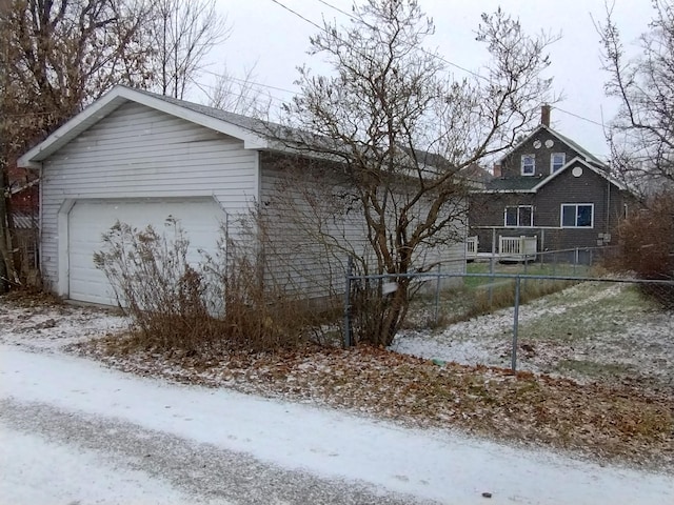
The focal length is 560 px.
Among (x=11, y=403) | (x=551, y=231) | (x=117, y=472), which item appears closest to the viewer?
(x=117, y=472)

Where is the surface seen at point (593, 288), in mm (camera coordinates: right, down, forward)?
(6881, 975, 15078)

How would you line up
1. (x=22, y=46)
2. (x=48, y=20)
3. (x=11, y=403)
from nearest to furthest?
(x=11, y=403), (x=22, y=46), (x=48, y=20)

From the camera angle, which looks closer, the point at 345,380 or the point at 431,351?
the point at 345,380

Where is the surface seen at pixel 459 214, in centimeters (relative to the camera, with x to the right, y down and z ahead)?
(182, -57, 834)

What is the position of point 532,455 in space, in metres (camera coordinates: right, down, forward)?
(1.48, 1.54, 4.27)

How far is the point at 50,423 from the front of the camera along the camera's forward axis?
16.1 feet

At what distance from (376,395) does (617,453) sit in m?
2.20

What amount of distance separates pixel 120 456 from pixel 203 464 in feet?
2.17

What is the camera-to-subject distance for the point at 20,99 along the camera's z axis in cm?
1273

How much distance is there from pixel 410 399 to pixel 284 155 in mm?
4667

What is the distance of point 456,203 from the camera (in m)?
8.30

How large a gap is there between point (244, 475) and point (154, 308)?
4.34 metres

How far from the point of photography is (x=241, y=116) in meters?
10.5

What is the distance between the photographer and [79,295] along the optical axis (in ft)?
40.5

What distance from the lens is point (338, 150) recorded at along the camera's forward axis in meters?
7.80

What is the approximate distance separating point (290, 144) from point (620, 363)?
5.63 metres

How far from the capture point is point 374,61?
7613 millimetres

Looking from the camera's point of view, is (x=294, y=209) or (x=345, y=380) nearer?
(x=345, y=380)

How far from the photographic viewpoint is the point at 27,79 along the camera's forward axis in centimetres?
1330

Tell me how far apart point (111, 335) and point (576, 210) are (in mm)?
25257

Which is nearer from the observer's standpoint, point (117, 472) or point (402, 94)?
point (117, 472)

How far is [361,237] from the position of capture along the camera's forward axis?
1038 cm
